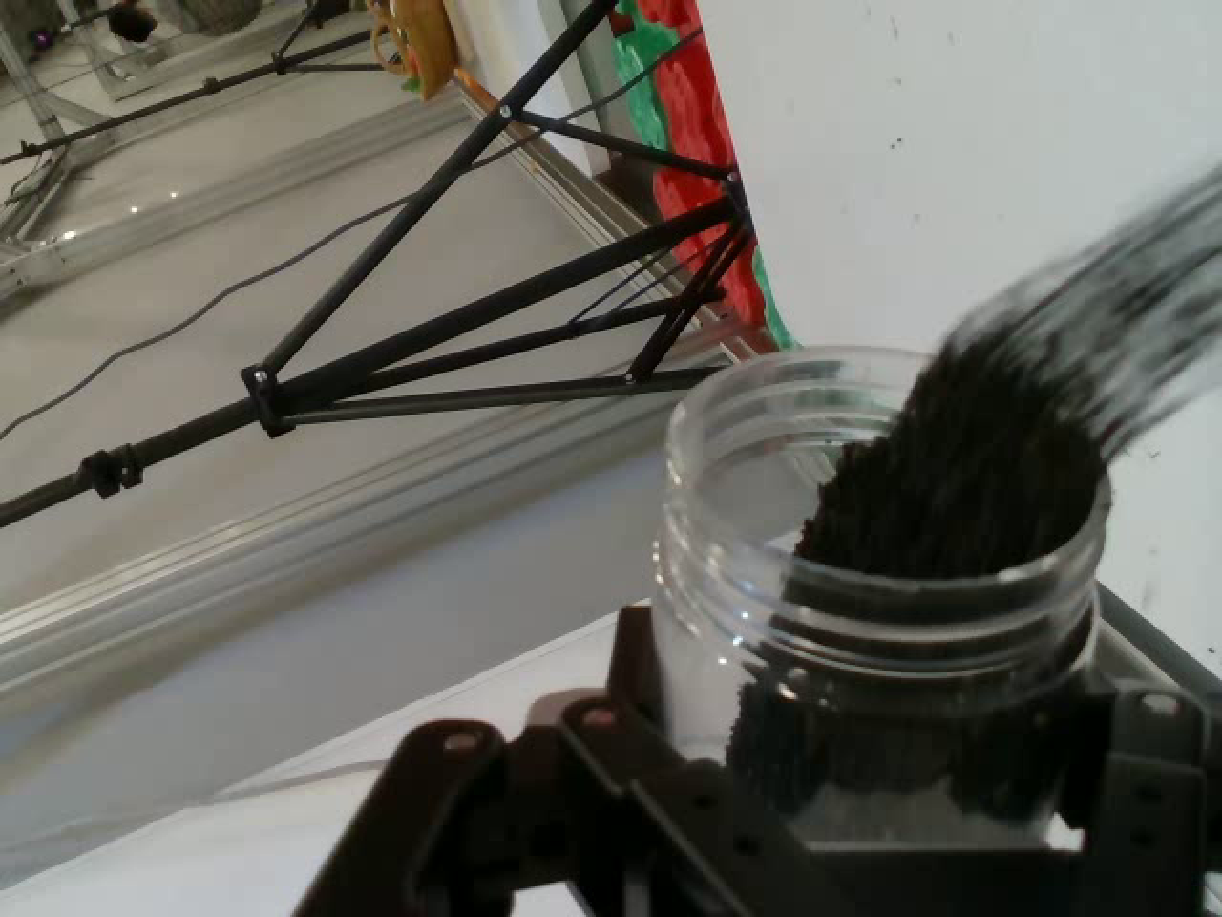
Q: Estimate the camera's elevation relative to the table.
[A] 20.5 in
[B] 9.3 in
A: B
